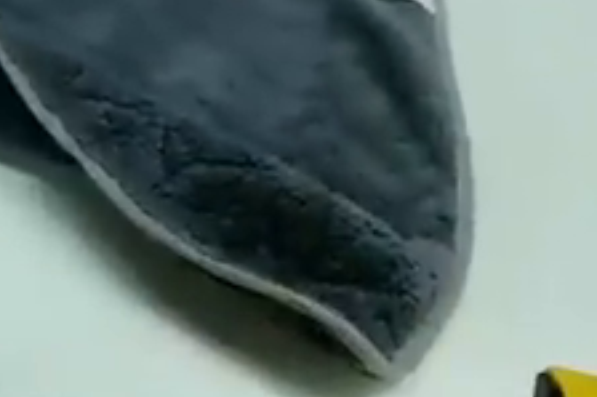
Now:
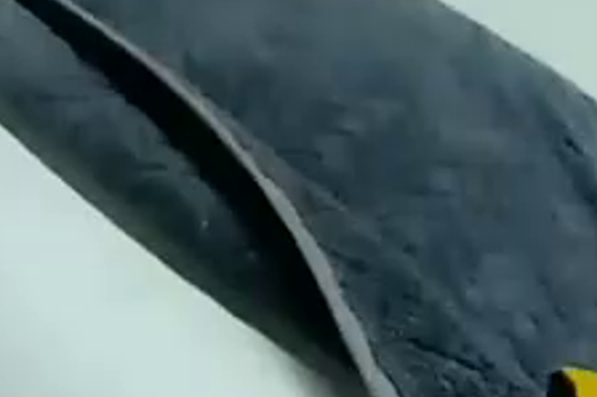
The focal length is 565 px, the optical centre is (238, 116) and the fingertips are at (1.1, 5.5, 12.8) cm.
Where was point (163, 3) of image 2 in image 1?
out of view
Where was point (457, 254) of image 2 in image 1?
[145, 47]
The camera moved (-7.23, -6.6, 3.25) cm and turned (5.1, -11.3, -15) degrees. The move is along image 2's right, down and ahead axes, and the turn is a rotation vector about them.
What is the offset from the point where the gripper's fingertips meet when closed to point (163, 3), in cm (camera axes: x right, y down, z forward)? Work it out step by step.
In image 1: out of view, so can't triangulate
Estimated depth ≈ 28.6 cm
Right of the camera = (x - centre x) × depth / focal length = (163 - 238) × 28.6 / 565 = -3.8 cm
Down from the camera = (y - centre y) × depth / focal length = (3 - 116) × 28.6 / 565 = -5.7 cm
From the fingertips = (right, down, depth) - fingertips = (-3.8, -5.7, 28.6) - (1.1, 5.5, 12.8) = (-4.9, -11.2, 15.8) cm
Between the fingers? no
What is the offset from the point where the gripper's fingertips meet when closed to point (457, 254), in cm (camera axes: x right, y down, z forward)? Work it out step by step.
In image 1: (145, 47)
Lens distortion: too large to triangulate
Estimated depth ≈ 20.5 cm
Right of the camera ≈ 8.6 cm
Down from the camera ≈ 5.4 cm
From the fingertips = (right, down, depth) - fingertips = (8.6, 5.4, 20.5) - (1.1, 5.5, 12.8) = (7.5, -0.1, 7.7) cm
Between the fingers? no
